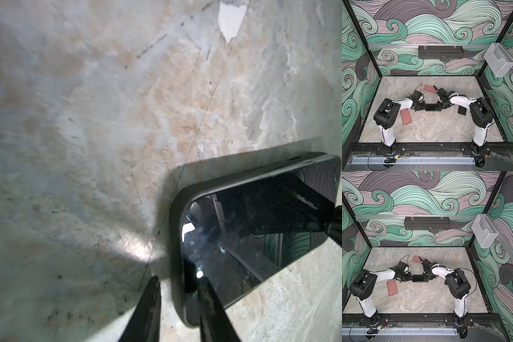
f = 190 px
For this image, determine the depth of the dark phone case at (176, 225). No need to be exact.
~3 inches
